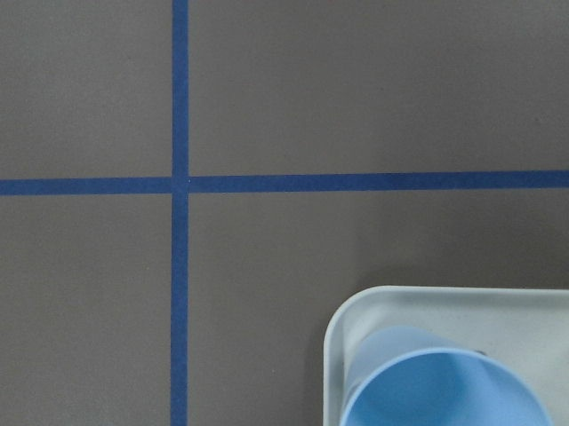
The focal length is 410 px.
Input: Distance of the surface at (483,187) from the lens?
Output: about 23.2 cm
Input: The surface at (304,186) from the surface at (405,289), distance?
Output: about 8.0 cm
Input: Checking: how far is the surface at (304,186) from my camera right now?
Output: about 24.0 cm
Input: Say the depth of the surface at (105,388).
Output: about 24.4 cm
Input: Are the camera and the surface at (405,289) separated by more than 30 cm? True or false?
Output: false
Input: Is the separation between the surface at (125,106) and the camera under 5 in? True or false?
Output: false
